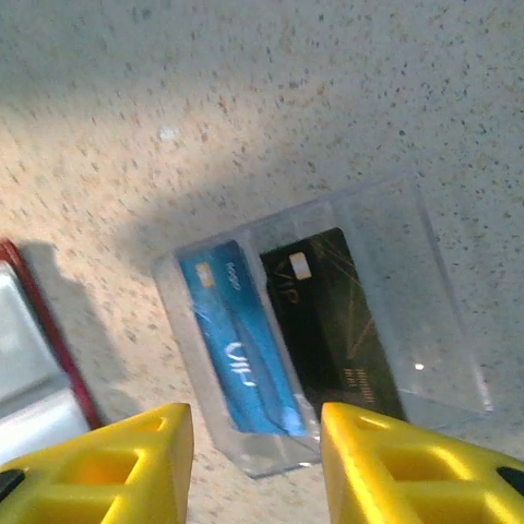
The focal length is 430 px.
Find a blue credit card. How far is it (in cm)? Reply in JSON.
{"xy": [230, 316], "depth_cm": 19.0}
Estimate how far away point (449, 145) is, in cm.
22.7
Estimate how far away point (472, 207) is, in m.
0.228
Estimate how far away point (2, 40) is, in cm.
22.0
